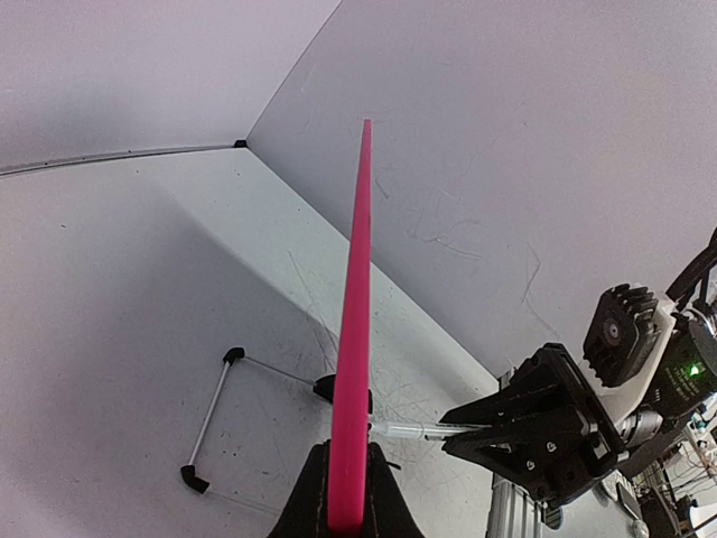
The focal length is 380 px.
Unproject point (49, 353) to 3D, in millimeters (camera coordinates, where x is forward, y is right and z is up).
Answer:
(240, -245, -75)

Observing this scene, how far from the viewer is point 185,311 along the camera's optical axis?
1.224ft

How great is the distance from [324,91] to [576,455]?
0.713 m

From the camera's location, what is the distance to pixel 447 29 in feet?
1.932

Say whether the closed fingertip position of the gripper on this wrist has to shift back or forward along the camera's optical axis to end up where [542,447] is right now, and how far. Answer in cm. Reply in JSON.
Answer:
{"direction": "forward", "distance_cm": 9.8}

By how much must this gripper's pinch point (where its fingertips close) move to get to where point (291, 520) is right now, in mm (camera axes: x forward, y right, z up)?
(-35, -11, 4)

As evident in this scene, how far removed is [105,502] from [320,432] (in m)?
0.225

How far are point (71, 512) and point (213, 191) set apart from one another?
487 millimetres

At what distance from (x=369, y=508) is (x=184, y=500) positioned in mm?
251

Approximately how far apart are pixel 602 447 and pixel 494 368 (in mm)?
581

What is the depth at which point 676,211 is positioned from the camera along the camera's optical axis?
522mm

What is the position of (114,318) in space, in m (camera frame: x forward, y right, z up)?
(0.308, -0.218, -0.053)

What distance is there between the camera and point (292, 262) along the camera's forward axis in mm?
564

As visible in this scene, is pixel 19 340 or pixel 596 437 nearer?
pixel 596 437

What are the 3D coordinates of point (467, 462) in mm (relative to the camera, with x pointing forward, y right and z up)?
(460, 164, -276)

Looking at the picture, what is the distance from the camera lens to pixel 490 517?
0.401m

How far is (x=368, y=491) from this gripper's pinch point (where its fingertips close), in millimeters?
25

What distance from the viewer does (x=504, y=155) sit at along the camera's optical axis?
0.621 m

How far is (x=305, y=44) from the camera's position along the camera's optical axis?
669 millimetres

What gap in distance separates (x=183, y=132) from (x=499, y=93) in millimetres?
560

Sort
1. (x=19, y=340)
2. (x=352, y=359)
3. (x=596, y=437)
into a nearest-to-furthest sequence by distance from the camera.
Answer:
(x=352, y=359)
(x=596, y=437)
(x=19, y=340)

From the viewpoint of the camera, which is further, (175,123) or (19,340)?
(175,123)

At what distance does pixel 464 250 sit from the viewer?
691 mm

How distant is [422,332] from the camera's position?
2.145 feet

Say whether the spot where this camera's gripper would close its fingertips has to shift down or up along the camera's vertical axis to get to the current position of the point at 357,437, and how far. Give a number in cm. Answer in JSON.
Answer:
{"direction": "up", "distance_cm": 1.7}

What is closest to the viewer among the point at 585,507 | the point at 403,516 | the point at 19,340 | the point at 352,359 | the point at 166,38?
the point at 403,516

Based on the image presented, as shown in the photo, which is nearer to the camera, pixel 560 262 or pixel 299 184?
pixel 560 262
